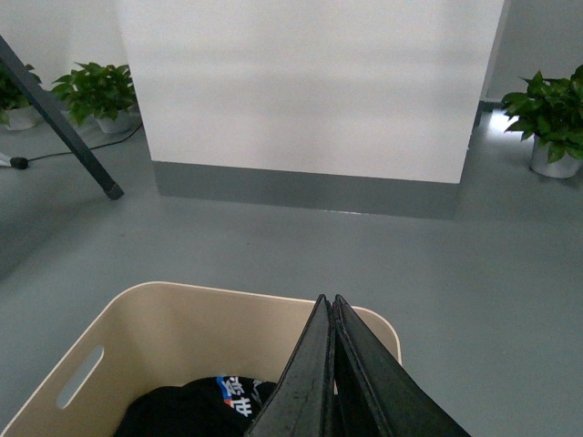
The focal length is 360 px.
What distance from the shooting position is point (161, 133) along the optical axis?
3.429 feet

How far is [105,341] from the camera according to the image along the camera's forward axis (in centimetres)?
44.6

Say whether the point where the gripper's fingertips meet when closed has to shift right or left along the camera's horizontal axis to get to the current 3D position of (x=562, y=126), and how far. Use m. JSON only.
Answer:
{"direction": "right", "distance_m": 0.857}

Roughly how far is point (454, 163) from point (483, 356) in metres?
0.488

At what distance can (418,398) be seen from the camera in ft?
0.209

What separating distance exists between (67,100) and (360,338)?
1.859 metres

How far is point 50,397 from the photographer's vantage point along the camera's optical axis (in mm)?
372

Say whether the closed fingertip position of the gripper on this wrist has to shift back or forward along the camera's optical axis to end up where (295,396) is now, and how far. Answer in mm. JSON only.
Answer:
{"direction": "back", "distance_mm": 36}

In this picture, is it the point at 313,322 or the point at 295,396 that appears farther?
the point at 313,322

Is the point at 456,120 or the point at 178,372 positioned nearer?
the point at 178,372

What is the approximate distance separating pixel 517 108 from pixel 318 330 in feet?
4.718

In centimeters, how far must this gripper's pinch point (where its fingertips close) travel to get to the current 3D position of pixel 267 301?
37.3

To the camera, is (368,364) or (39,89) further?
(39,89)

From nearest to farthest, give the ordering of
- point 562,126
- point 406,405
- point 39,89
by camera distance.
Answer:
1. point 406,405
2. point 39,89
3. point 562,126

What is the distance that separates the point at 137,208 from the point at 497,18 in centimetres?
104.7

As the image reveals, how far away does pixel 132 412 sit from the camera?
1.599ft

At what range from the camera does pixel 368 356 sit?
0.074m

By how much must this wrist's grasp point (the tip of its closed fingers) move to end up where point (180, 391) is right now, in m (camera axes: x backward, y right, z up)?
(-0.424, -0.169, -0.224)

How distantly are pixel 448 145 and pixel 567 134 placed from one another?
525mm

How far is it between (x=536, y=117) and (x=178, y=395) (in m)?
1.332

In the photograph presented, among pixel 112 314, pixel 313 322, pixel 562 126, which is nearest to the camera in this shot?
pixel 313 322

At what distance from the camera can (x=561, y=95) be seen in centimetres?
116.6

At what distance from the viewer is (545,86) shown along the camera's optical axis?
3.952ft

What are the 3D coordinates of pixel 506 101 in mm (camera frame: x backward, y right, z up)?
(-1268, 759, 429)

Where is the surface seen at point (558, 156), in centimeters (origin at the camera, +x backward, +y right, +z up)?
(-114.4, 85.0, 21.3)

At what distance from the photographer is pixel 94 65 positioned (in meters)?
1.565

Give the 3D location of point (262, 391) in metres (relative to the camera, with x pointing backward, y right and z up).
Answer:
(-0.532, -0.043, -0.249)
